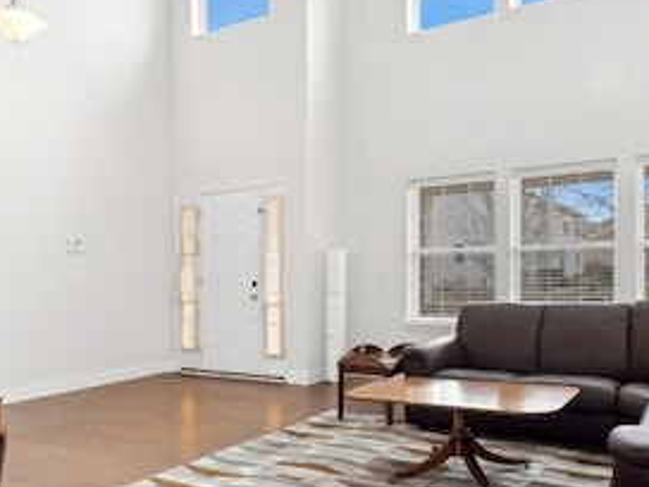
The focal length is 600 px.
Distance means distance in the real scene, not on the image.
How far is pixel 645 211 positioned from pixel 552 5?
80.1 inches

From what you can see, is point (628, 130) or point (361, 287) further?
point (361, 287)

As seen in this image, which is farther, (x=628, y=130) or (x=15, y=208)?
(x=15, y=208)

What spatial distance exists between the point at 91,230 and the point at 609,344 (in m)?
5.20

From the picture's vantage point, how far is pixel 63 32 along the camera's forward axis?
6.56m

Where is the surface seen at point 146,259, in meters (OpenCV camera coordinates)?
(-1.95, 0.21, 7.23)

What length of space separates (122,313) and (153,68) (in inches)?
112

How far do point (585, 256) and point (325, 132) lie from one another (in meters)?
2.97

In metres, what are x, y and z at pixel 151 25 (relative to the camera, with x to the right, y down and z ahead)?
(-1.90, -2.47, 7.48)

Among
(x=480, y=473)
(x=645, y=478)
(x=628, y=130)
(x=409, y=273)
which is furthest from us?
(x=409, y=273)

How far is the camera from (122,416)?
16.7 ft

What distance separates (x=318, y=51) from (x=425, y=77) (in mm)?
1198

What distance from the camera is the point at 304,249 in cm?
629

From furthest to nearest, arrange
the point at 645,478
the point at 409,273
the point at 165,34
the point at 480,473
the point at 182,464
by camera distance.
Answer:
the point at 165,34 → the point at 409,273 → the point at 182,464 → the point at 480,473 → the point at 645,478

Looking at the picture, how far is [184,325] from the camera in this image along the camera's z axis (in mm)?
7359

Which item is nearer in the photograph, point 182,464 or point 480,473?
point 480,473

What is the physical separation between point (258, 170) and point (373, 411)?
3058 millimetres

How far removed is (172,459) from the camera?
3808mm

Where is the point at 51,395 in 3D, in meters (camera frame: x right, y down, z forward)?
(-2.54, 1.47, 6.10)

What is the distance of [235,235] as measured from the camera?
23.0ft

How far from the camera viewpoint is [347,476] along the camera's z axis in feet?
10.9

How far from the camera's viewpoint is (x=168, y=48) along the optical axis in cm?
765

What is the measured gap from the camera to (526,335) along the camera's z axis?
14.4ft
